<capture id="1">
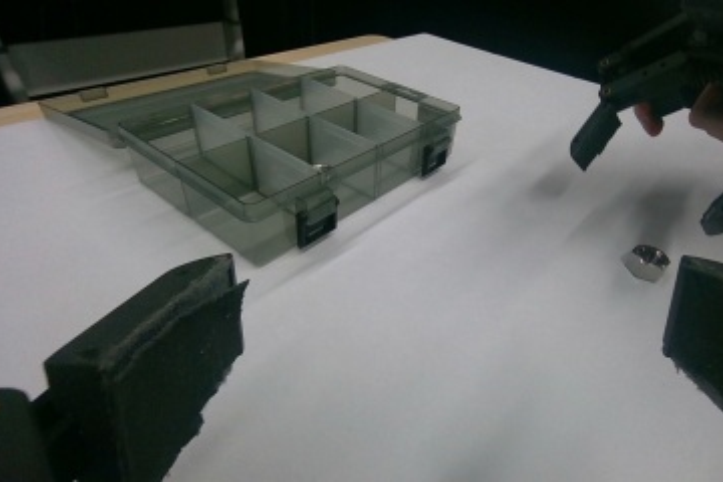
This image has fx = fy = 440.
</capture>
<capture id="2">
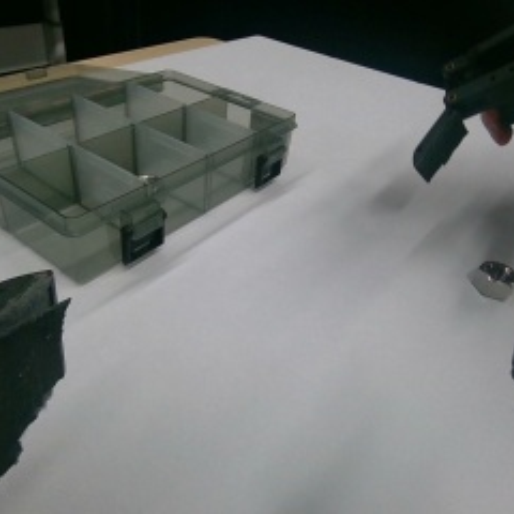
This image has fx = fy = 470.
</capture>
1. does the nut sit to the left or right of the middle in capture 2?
right
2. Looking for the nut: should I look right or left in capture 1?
right
